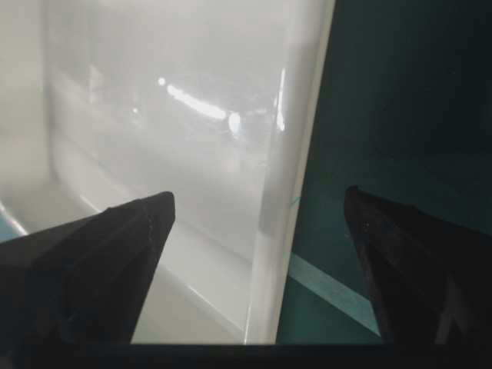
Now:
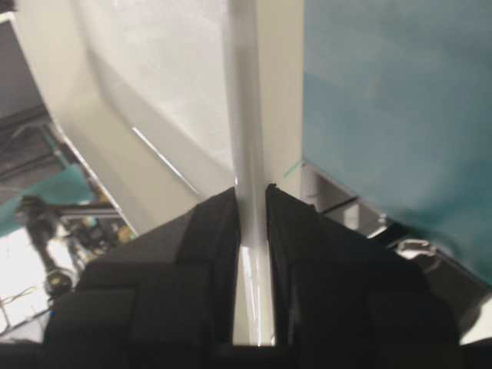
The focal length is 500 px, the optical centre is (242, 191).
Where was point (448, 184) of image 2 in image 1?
out of view
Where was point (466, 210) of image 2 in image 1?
out of view
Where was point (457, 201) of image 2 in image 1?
out of view
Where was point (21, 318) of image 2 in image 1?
out of view
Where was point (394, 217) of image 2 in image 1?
out of view
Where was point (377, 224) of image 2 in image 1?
out of view
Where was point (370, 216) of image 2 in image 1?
out of view
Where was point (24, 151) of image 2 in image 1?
out of view
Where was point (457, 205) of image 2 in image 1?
out of view
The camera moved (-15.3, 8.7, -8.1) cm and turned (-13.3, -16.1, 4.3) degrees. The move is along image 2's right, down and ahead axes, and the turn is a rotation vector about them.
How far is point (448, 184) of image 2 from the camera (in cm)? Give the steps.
Same point in image 1: out of view, so can't triangulate
Depth ~ 48.0 cm
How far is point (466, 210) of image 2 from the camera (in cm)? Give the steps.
Same point in image 1: out of view, so can't triangulate
Depth ~ 47.5 cm
